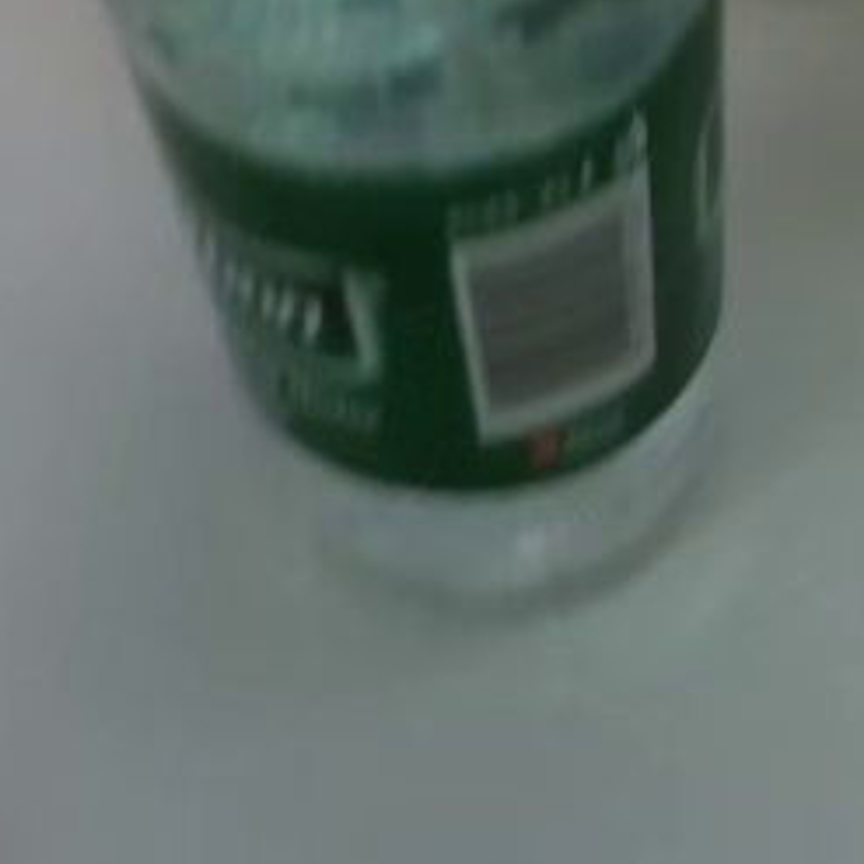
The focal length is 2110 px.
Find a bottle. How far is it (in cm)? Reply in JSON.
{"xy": [428, 71], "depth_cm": 18.6}
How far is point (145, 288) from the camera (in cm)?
28.9
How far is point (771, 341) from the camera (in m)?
0.281
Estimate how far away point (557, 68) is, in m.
0.190
